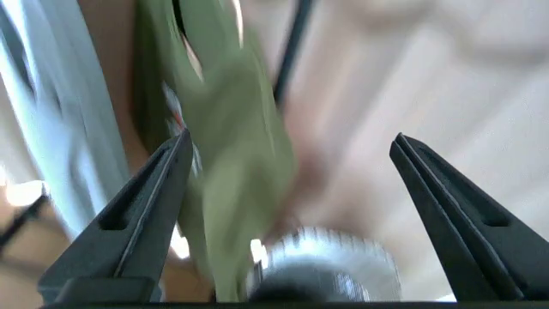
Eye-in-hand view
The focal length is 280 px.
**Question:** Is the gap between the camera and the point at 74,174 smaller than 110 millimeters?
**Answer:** No.

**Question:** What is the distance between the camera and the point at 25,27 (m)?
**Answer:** 0.194 meters, roughly.

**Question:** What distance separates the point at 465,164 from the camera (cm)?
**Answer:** Depth: 55.5 centimeters.

